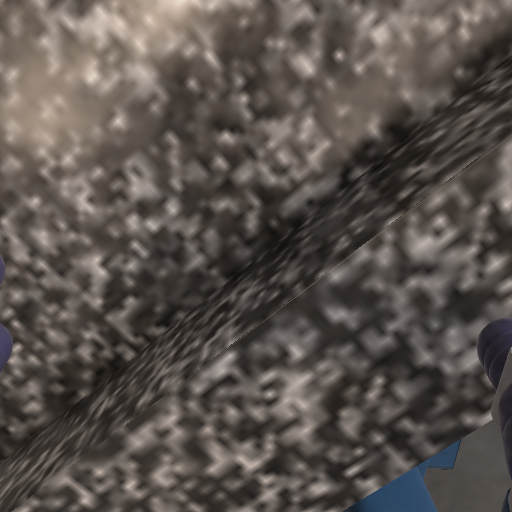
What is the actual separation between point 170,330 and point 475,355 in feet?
0.434

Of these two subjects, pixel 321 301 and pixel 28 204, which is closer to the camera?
pixel 321 301

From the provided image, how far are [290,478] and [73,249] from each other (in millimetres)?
136

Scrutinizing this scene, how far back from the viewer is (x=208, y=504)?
0.180 metres

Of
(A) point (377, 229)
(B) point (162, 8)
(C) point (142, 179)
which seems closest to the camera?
(A) point (377, 229)

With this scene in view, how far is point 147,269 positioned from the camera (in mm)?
209

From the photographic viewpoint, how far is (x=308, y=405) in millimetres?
164

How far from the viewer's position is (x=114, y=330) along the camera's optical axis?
22.0 centimetres

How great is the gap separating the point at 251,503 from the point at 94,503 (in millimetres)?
63

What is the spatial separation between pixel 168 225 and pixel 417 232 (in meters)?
0.109

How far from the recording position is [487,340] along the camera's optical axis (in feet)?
0.403

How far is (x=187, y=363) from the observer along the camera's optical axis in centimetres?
16.7

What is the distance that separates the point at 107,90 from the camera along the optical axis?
0.597 ft

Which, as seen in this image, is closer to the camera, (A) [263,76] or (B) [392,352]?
(B) [392,352]

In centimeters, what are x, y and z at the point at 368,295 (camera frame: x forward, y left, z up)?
(14.9, -3.7, -1.3)

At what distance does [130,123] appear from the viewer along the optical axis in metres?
0.186

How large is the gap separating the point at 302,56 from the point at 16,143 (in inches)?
4.89

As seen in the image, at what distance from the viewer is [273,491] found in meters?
0.178

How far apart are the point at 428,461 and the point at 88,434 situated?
1.118m

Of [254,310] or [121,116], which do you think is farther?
[121,116]

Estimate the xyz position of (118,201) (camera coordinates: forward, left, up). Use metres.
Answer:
(0.198, 0.061, 0.024)

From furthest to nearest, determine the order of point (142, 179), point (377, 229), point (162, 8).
point (142, 179) → point (162, 8) → point (377, 229)

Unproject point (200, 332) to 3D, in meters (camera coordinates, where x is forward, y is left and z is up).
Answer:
(0.183, 0.023, -0.031)
